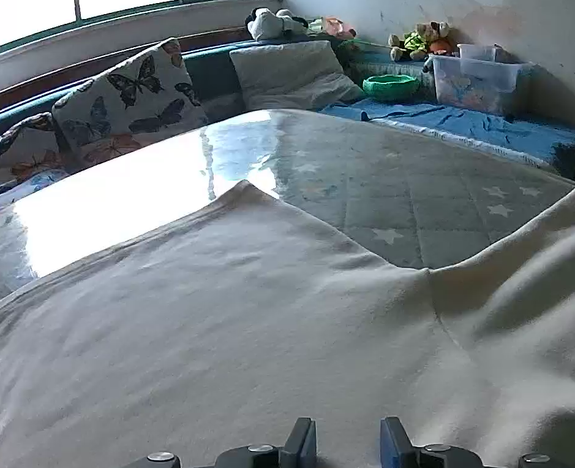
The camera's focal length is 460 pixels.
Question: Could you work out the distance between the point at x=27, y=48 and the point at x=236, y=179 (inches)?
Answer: 95.4

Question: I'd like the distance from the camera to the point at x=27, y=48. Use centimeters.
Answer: 209.8

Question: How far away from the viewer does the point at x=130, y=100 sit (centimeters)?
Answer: 178.3

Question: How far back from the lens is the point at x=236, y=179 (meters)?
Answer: 0.443

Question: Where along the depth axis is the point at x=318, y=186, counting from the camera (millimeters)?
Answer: 404

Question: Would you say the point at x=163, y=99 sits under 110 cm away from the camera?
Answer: Nope

